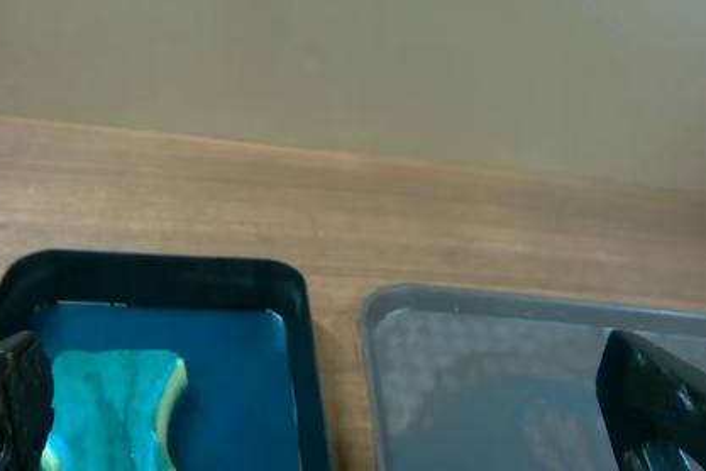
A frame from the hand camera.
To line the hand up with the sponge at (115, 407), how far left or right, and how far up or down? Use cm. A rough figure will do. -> 11 centimetres left; 16 centimetres down
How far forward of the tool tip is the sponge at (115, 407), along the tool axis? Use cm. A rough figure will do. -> 12 centimetres
